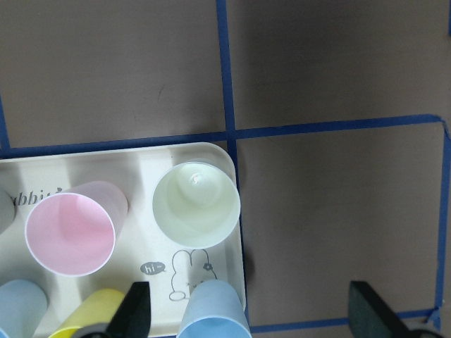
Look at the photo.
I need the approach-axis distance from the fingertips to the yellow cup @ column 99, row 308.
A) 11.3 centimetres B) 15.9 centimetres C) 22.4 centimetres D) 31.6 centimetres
B

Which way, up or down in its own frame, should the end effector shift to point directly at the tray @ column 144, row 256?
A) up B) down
B

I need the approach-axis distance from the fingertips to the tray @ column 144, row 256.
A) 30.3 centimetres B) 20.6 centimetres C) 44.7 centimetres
B

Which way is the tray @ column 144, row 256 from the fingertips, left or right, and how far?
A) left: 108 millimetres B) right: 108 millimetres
A

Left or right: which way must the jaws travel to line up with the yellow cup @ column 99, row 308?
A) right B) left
B

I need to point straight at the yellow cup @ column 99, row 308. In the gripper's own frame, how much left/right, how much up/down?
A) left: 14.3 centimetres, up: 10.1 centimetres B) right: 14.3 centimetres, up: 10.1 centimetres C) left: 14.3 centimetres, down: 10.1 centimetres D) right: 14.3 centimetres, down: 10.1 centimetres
C

